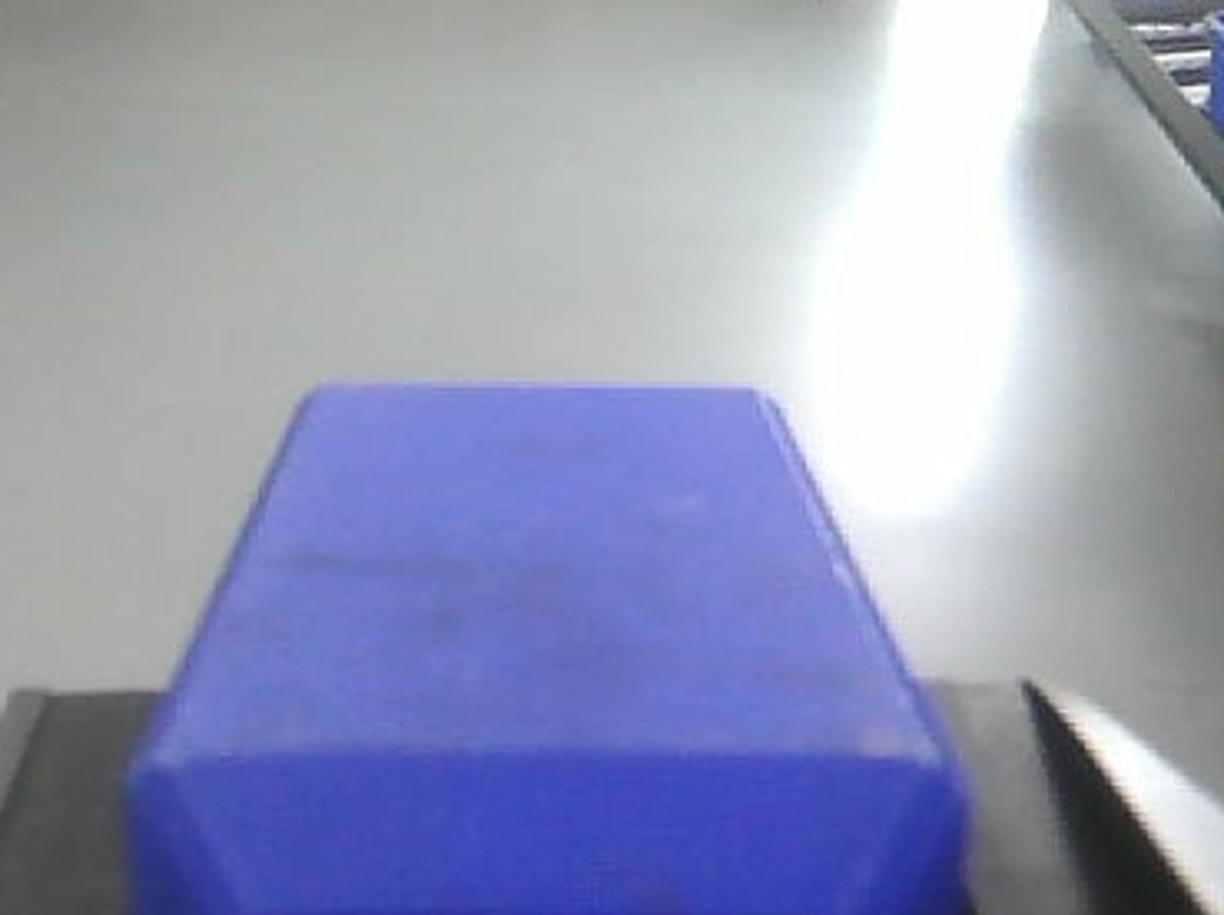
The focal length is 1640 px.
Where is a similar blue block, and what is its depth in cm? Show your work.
Pixel: (548, 793)
Opposite edges: (131, 793), (963, 793)
Size in pixels = 963 - 131 = 832 px
Actual size: about 3.9 cm
Distance from the camera = focal length * actual size / size in pixels = 1640 * 3.9 / 832 = 7.7 cm
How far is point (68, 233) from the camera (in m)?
2.35
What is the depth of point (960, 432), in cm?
199.8
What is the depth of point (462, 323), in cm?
218.7
